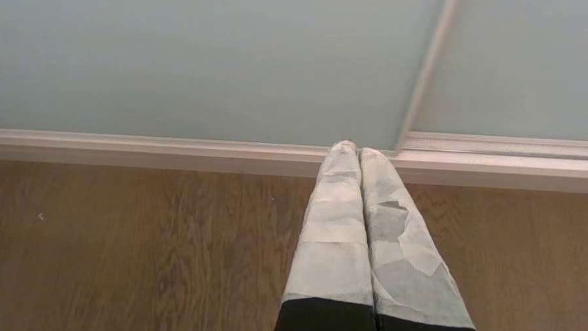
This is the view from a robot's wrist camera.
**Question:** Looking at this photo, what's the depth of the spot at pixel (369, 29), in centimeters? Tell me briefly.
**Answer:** Its depth is about 51.1 cm.

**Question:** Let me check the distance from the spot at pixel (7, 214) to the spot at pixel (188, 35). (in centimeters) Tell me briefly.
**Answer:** 52.7 cm or so.

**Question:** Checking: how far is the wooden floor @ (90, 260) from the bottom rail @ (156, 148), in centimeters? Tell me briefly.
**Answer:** 22.7 cm or so.

